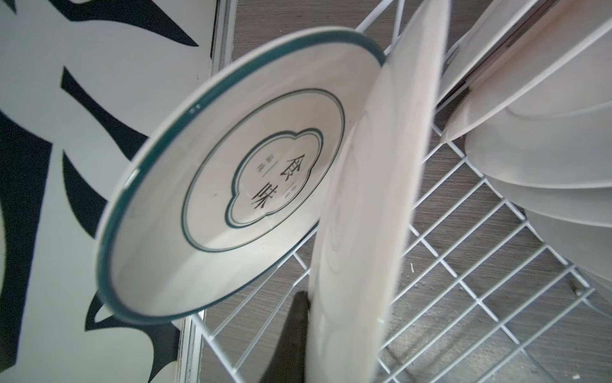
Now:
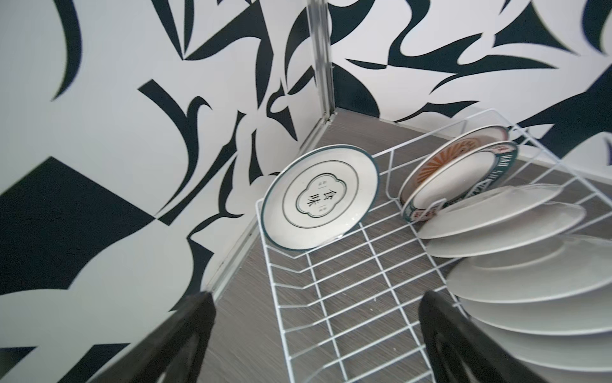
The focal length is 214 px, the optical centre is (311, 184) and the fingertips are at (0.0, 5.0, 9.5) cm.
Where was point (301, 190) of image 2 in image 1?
[225, 204]
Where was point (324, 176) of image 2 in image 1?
[263, 148]
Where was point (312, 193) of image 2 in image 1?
[256, 190]
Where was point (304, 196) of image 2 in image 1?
[240, 205]
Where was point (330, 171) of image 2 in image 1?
[272, 130]
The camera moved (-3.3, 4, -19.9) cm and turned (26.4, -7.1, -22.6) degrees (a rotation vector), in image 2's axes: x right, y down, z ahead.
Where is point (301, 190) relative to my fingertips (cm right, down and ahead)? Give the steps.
Match in image 1: (225, 204)
Lens distortion: small
Without the rotation = (225, 204) rotated by (-26.4, 7.1, 22.6) degrees = (224, 275)
Shift in y = 275 − 190 = 85 px
Pixels from centre = 275 − 184 = 91 px
Depth = (focal length × move down − pixels from centre × move ahead) ÷ shift = (214 × 4 − 91 × (-19.9)) ÷ 85 = (856 − (-1810.9)) ÷ 85 = 2666.9 ÷ 85 = 31.4 cm
Right of the camera = (x − centre x) × depth ÷ focal length = (301 − 311) × 31.4 ÷ 214 = -1.5 cm
Down from the camera = (y − centre y) × depth ÷ focal length = (190 − 184) × 31.4 ÷ 214 = 0.9 cm
From the fingertips = (right, down, depth) − fingertips = (-1.5, 0.9, 31.4) − (0.0, 5.0, 9.5) = (-1.5, -4.1, 21.9) cm
If I closed now, would that point be between the fingertips? no
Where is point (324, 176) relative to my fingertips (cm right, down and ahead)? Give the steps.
Match in image 1: (263, 148)
Lens distortion: small
Without the rotation = (263, 148) rotated by (-26.4, 7.1, 22.6) degrees = (287, 235)
Shift in y = 235 − 176 = 59 px
Pixels from centre = 235 − 184 = 51 px
Depth = (focal length × move down − pixels from centre × move ahead) ÷ shift = (214 × 4 − 51 × (-19.9)) ÷ 59 = (856 − (-1014.9)) ÷ 59 = 1870.9 ÷ 59 = 31.7 cm
Right of the camera = (x − centre x) × depth ÷ focal length = (324 − 311) × 31.7 ÷ 214 = 1.9 cm
Down from the camera = (y − centre y) × depth ÷ focal length = (176 − 184) × 31.7 ÷ 214 = -1.2 cm
From the fingertips = (right, down, depth) − fingertips = (1.9, -1.2, 31.7) − (0.0, 5.0, 9.5) = (1.9, -6.2, 22.2) cm
If I closed now, would that point be between the fingertips? no
